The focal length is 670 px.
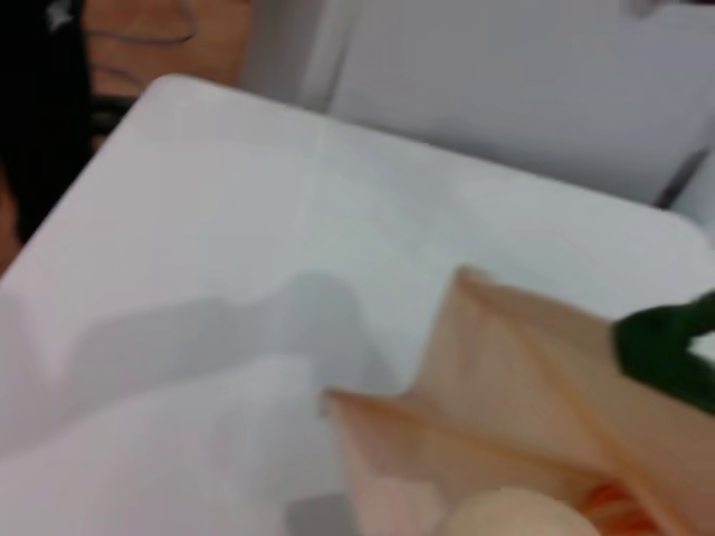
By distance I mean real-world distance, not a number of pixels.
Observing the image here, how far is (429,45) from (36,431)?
16.59 inches

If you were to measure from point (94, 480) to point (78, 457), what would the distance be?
0.049 ft

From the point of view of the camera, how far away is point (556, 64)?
23.14 inches

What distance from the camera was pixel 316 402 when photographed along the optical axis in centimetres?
38.6

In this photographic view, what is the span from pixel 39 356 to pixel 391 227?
0.258 m

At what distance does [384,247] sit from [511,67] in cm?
21.6

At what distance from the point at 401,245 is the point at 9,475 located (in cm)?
29.1

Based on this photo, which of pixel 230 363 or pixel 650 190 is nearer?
pixel 230 363

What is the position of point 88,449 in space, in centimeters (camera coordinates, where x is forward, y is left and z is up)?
(33.3, 13.5, -8.8)

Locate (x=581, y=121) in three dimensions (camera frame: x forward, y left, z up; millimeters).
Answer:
(624, -198, 136)

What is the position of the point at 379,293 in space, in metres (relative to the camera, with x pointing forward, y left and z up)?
(0.461, -0.010, -0.016)

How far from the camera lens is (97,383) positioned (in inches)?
14.12

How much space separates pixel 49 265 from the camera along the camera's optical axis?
40.4cm

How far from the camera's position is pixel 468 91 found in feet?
1.976

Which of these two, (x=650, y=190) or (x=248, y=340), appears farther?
(x=650, y=190)

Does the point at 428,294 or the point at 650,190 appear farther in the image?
the point at 650,190

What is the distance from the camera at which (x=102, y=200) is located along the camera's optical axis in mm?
453

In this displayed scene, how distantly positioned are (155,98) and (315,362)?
0.920 feet

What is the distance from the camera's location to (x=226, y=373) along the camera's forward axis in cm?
38.1

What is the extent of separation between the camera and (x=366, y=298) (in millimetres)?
454

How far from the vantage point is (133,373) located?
36.8cm
